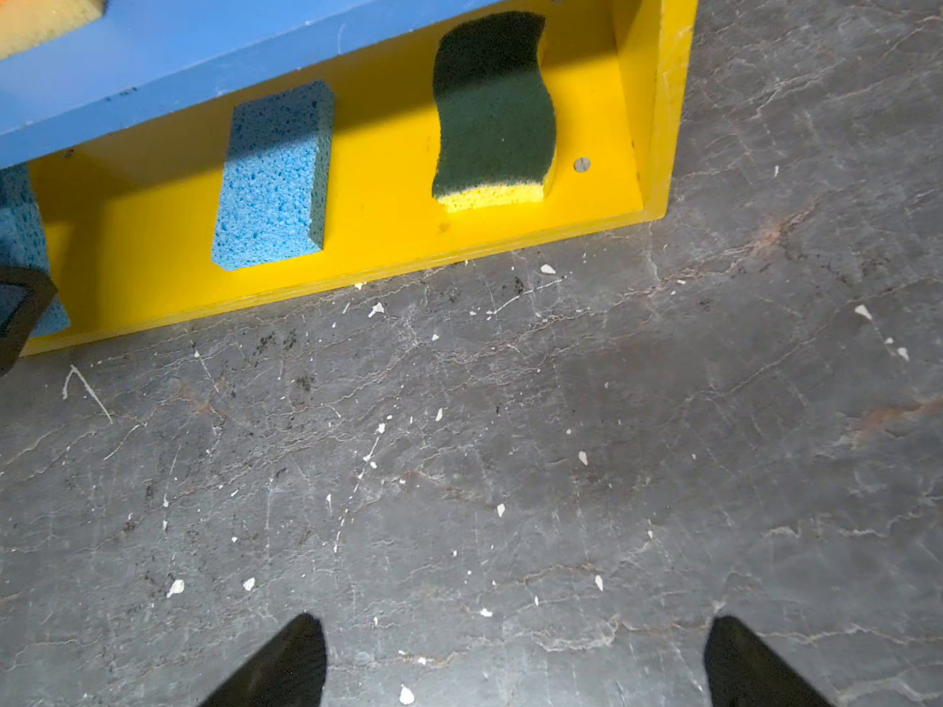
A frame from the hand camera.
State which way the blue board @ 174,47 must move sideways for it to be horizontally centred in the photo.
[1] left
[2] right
[2]

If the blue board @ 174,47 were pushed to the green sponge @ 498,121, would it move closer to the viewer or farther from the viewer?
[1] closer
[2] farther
[2]

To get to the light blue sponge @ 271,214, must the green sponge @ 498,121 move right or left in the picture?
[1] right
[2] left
[2]

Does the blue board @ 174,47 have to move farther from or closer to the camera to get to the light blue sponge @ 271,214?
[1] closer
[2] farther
[2]

